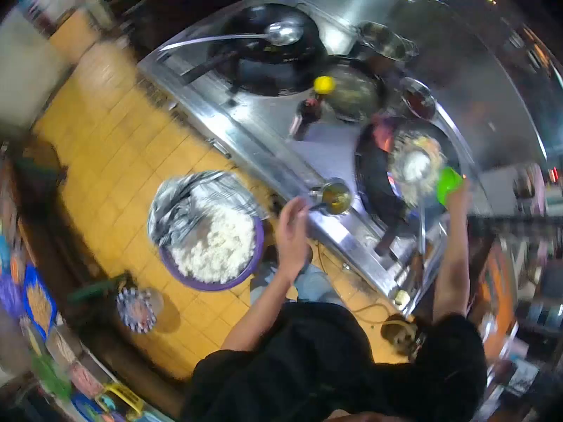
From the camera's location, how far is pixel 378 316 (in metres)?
1.384

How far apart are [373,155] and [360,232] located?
0.278 meters

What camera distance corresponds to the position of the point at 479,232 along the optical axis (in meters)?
0.805

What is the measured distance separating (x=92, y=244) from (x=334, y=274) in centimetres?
190.0

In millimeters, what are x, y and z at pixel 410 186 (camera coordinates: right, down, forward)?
(474, -90, 692)

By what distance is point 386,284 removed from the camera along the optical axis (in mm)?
663

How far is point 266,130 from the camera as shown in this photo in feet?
2.327

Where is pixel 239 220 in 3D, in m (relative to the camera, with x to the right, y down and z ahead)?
(-0.144, 0.034, 0.737)

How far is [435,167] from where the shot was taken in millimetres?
659

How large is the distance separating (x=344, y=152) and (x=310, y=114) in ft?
0.686

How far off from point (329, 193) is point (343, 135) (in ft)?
0.693

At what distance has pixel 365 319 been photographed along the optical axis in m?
1.391

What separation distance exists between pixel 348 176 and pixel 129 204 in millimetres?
1319

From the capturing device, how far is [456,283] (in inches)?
12.40

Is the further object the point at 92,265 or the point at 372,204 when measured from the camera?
the point at 92,265

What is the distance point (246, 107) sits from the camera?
27.14 inches

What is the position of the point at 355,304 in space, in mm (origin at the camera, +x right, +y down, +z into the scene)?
(533, 671, 1395)

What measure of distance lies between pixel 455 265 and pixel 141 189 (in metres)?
1.536

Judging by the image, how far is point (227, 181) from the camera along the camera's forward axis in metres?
0.701
